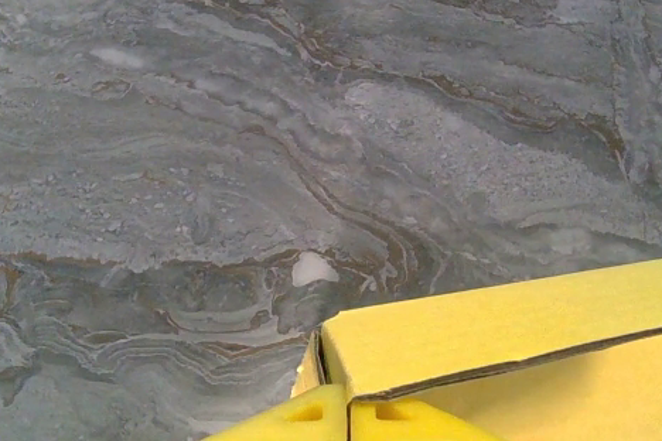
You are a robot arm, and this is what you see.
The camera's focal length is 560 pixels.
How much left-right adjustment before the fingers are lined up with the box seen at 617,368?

5.3cm to the right, approximately.

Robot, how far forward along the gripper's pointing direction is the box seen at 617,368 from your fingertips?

Roughly 1.6cm ahead of the tips.

